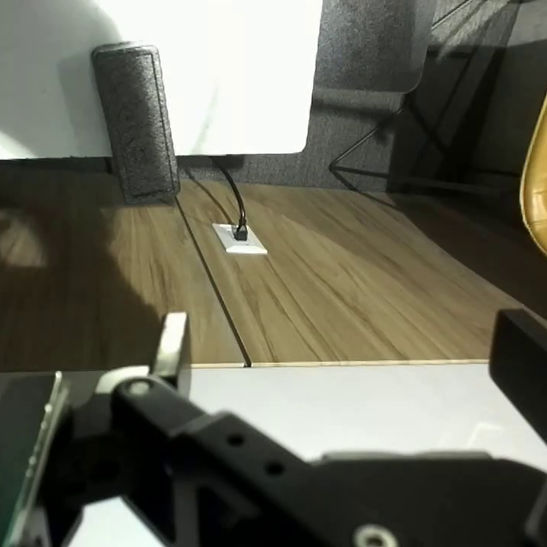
The camera sees the dark grey eraser block at a depth of 45.5 cm.
The estimated width of the dark grey eraser block is 5.1 cm.
Of the white tabletop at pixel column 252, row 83 and the plugged-in white outlet, the camera is farther from the plugged-in white outlet.
From one end to the other, the dark grey eraser block is roughly 12.9 cm.
The plugged-in white outlet at pixel column 245, row 243 and the white tabletop are 67.3 cm apart.
